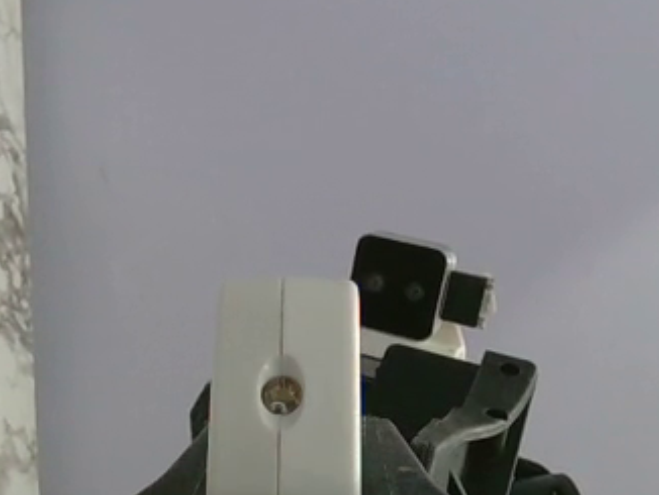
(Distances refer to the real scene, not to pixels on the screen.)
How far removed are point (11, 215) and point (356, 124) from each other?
0.379 metres

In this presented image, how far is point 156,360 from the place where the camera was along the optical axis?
2.765 feet

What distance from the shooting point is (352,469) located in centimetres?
9.7

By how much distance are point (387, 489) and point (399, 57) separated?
33.86 inches

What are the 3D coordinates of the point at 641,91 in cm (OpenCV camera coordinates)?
(35.4, -17.5, 91.5)

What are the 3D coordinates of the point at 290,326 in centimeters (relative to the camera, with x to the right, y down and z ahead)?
(-0.5, 1.0, 10.4)

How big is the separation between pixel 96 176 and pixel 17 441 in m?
0.301

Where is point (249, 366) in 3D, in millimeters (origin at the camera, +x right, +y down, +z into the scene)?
(-10, 15, 101)

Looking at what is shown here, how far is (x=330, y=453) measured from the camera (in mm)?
97

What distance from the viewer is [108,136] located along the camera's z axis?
0.891 meters

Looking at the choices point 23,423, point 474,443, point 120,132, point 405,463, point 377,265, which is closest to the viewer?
point 405,463

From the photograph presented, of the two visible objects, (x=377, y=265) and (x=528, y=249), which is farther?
(x=528, y=249)

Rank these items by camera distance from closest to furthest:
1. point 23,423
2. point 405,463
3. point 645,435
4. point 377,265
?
point 405,463
point 377,265
point 23,423
point 645,435

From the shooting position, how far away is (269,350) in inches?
4.02

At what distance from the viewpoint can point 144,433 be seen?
0.826m

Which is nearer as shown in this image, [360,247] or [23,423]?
[360,247]

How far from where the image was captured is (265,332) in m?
0.103

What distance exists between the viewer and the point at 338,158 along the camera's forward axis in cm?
90.0

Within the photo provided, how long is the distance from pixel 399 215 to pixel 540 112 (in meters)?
0.200

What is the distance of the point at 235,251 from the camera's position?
0.873m

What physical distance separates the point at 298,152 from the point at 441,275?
57.5 centimetres

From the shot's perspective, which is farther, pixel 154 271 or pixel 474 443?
pixel 154 271

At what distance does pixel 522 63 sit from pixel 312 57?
9.40 inches
